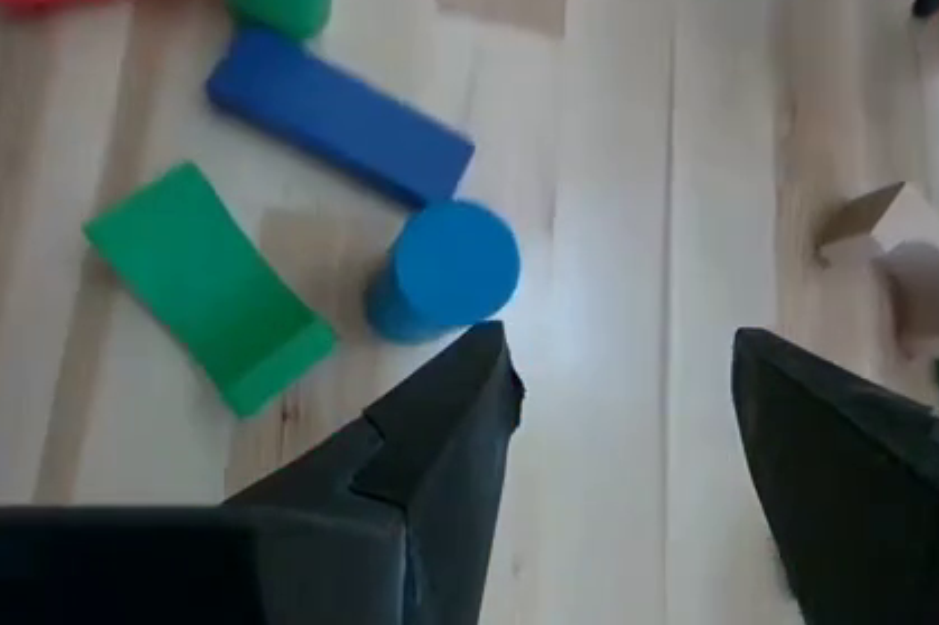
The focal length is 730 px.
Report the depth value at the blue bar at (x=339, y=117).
211 mm
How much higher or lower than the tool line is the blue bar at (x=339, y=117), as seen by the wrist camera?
12 mm up
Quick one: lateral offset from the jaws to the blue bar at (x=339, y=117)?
74 mm left
